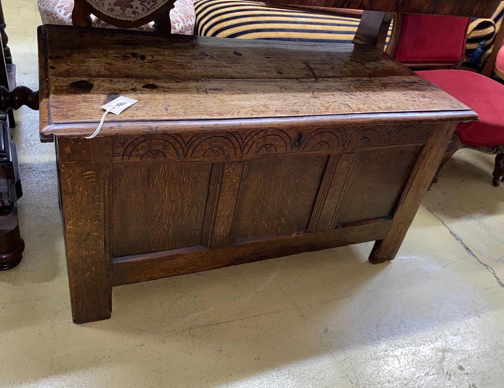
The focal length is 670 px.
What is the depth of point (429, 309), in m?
2.01
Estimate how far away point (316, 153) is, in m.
1.70
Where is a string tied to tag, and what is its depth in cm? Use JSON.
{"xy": [114, 110], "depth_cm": 146.0}
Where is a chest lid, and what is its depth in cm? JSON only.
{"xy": [223, 82], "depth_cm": 165.2}
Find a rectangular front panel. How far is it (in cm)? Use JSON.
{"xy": [158, 207], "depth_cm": 164.9}
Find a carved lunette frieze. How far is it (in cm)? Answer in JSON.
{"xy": [259, 142], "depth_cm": 160.2}
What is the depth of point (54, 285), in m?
1.86
